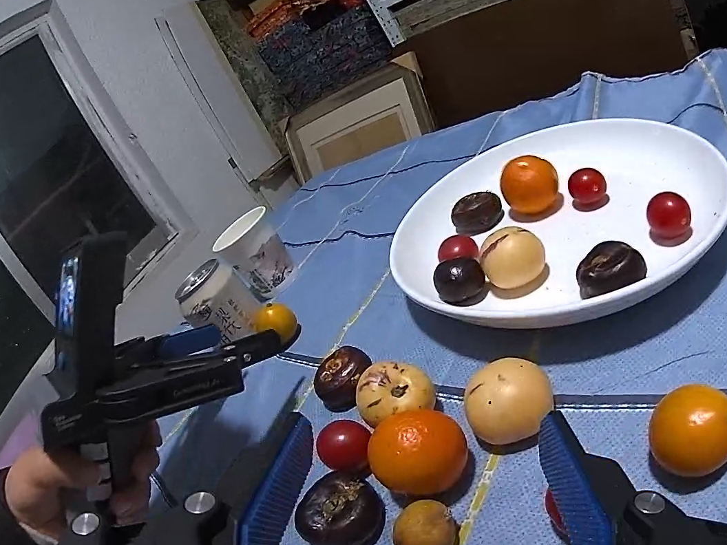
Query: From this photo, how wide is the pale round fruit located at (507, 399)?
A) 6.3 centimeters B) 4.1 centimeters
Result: B) 4.1 centimeters
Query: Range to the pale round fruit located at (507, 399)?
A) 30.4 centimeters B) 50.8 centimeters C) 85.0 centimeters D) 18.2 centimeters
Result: D) 18.2 centimeters
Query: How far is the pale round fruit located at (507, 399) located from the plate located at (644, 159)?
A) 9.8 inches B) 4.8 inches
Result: A) 9.8 inches
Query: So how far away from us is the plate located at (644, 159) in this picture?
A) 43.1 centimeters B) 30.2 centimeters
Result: B) 30.2 centimeters
